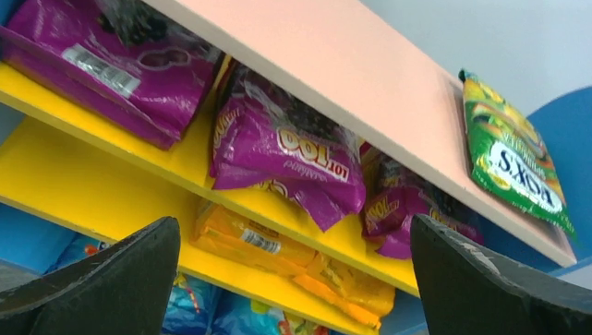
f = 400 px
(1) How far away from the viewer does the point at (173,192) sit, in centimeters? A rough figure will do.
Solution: 46
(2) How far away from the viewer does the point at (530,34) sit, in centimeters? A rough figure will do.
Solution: 70
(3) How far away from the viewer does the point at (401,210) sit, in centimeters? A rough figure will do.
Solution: 37
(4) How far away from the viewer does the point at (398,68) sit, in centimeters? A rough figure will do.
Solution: 36
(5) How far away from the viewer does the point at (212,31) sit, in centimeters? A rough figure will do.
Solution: 23
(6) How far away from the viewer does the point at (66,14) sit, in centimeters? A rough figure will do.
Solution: 26
